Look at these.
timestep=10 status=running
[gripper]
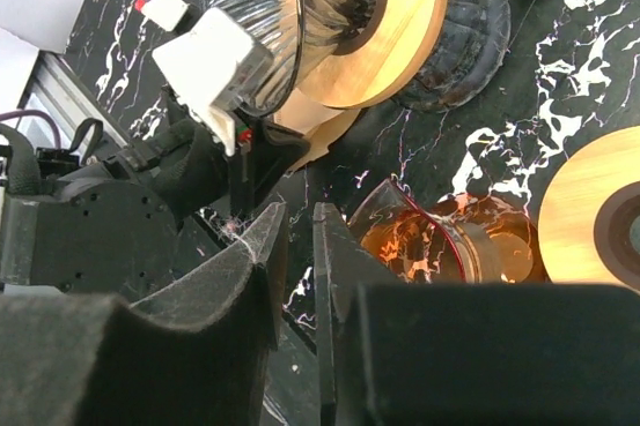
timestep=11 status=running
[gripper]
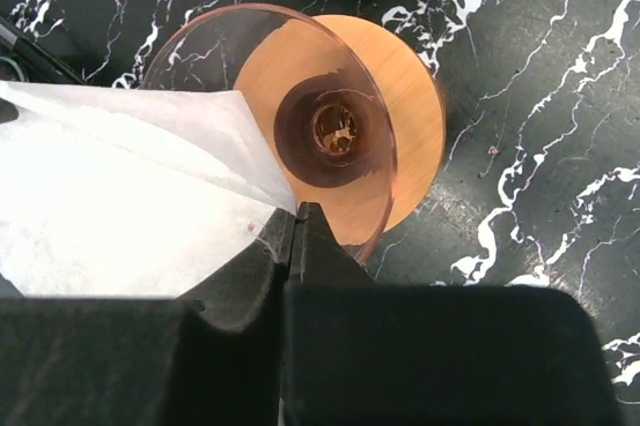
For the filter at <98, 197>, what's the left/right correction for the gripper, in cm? Left 6.1 centimeters.
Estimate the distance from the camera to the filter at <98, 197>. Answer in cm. 15.4 centimeters.
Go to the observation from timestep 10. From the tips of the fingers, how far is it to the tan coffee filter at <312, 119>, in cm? 25.1 centimeters.
